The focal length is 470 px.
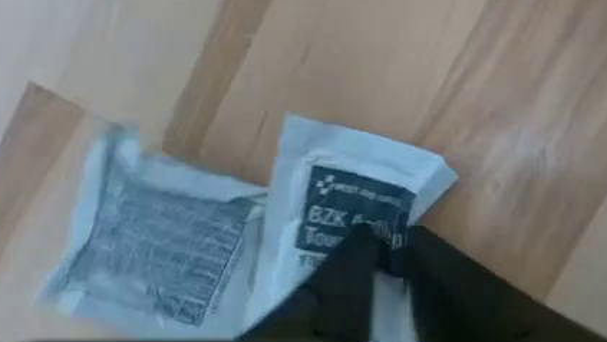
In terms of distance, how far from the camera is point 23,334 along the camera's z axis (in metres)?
0.09

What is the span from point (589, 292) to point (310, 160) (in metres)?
0.05

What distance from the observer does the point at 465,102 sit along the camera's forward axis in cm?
7.4

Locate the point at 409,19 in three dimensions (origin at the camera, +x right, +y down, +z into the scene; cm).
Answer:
(1.7, -2.4, 7.3)

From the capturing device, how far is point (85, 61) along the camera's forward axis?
0.263 ft

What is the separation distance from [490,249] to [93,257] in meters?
0.07

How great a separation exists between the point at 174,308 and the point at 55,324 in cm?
2.2

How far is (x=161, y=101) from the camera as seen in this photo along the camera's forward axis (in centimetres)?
8.0

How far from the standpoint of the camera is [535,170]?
74mm

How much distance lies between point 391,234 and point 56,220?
0.06m

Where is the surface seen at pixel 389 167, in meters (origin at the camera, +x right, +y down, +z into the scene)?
(0.014, -0.001, 0.077)

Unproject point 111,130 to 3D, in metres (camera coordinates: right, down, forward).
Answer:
(-0.032, -0.007, 0.082)

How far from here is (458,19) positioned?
0.235ft

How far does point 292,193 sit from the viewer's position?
0.261 feet

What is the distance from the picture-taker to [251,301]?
82 millimetres

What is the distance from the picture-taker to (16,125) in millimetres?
83

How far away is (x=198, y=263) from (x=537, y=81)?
6.4 centimetres
